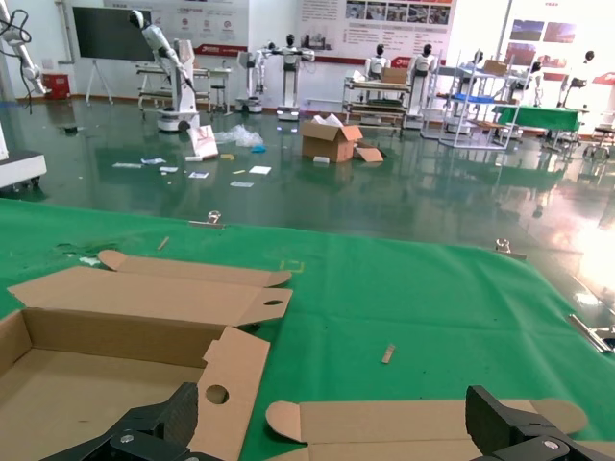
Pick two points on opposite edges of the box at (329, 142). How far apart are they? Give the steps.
Actual size ≈ 55.8 cm
Edge pixels: (303, 140), (353, 144)
Size in pixels = √((353 − 303)² + (144 − 140)²) = 50 px
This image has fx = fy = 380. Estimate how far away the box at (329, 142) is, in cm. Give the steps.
Distance from the camera = focal length × actual size ÷ size in pixels = 380 × 55.8 ÷ 50 = 424.1 cm
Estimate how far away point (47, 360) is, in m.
0.400
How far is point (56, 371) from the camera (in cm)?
38.8
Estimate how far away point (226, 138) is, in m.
4.591
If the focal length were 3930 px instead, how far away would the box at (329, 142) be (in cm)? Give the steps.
Distance from the camera = focal length × actual size ÷ size in pixels = 3930 × 55.8 ÷ 50 = 4385.9 cm
